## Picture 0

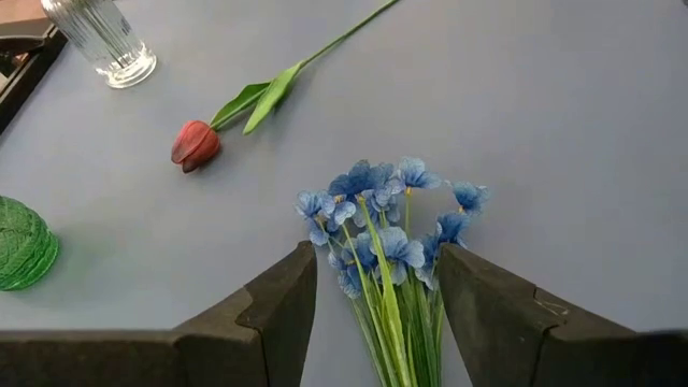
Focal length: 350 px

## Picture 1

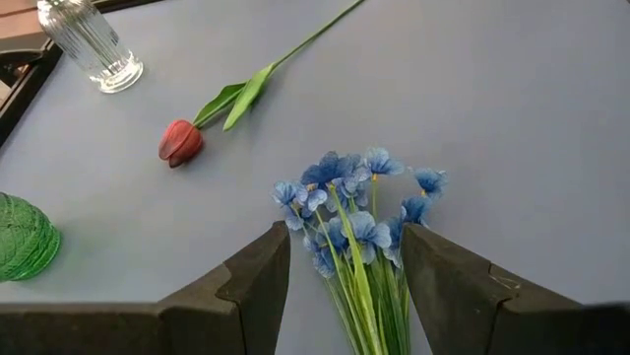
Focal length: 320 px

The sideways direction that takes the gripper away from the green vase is right.
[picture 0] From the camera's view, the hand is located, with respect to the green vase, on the right.
